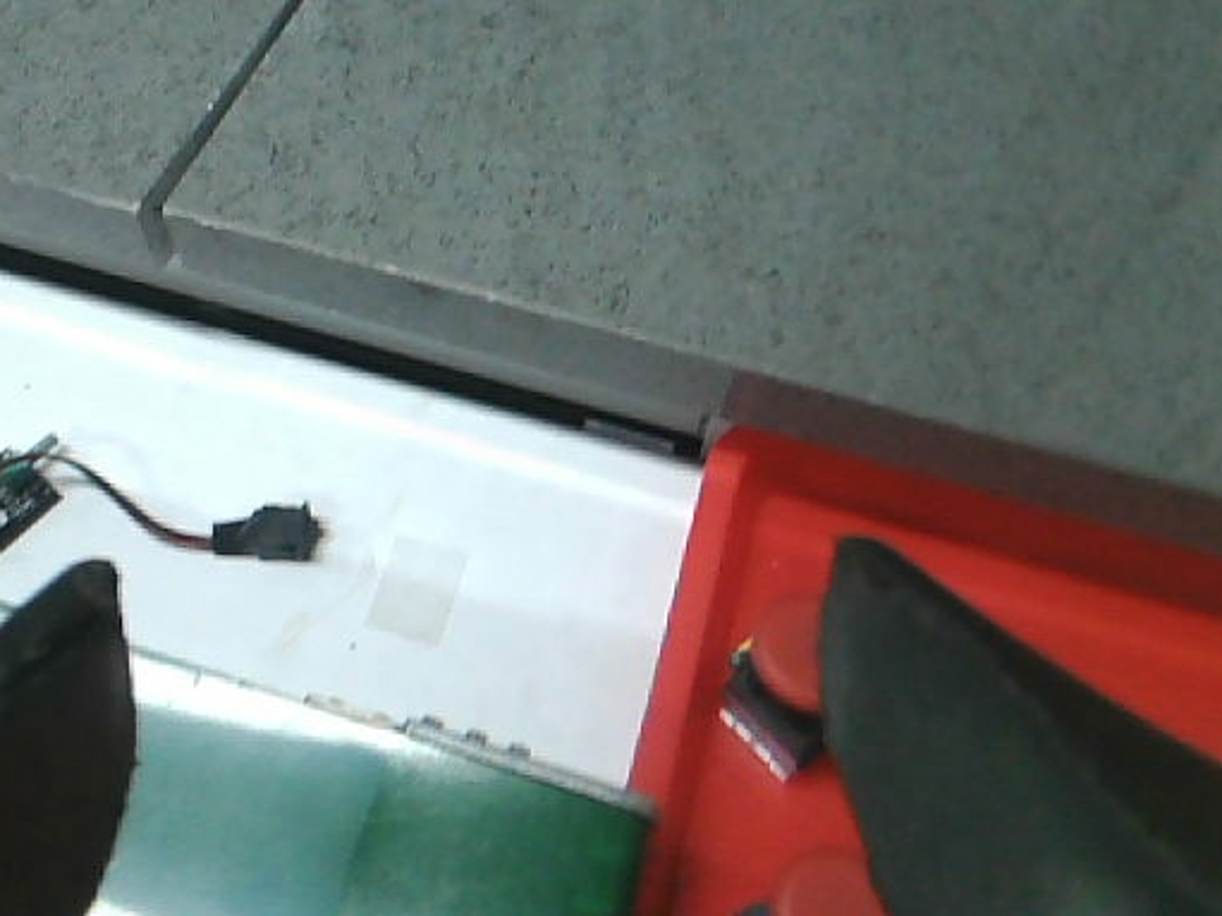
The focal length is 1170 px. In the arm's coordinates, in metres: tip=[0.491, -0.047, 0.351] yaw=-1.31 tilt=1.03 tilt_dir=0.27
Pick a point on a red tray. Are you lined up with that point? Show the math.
Red tray: at (1134, 613)
Spot straight below the gripper: below the picture
Error right in the picture ≈ 0.234 m
Error up in the picture ≈ 0.143 m
Picture right, in the arm's axes = (cos(yaw), sin(yaw)) = (cos(-1.31), sin(-1.31)) = (0.258, -0.966)
Picture up, in the arm's axes = (-sin(yaw), cos(yaw)) = (0.966, 0.258)
Move = error right × picture right + error up × picture up = 0.234 × (0.258, -0.966) + 0.143 × (0.966, 0.258) = (0.199, -0.189) m
Target = tip + move = (0.491, -0.047) + (0.199, -0.189) = (0.690, -0.236) m
Length of the move = √(0.199² + (-0.189)²) = 0.274 m
Lined up (within 0.02 m)? 0.274 ≥ 0.02, so no
